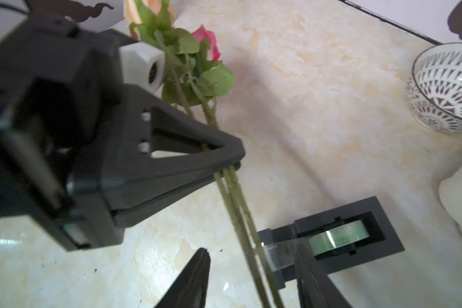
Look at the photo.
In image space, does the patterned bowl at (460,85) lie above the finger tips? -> Yes.
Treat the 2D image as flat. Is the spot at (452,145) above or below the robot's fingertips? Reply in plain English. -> The spot at (452,145) appears above the robot's fingertips in the 2D image.
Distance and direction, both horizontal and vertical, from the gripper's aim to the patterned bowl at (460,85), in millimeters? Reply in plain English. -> 274mm to the right and 57mm up should do it.
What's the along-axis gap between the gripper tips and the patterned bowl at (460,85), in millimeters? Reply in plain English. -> 189mm more.
